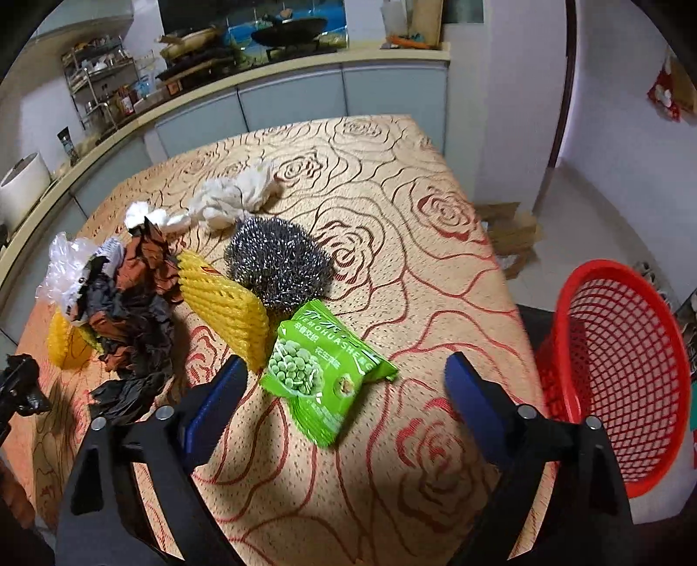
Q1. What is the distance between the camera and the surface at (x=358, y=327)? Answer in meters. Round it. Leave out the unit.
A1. 0.15

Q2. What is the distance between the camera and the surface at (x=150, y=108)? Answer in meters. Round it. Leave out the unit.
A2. 0.78

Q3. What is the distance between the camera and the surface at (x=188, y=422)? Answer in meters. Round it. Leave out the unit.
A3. 0.06

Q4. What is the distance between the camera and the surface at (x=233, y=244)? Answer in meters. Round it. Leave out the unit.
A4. 0.14

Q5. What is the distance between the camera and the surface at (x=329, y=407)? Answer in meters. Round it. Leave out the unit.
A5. 0.11

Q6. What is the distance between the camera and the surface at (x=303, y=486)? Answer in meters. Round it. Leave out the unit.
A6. 0.10

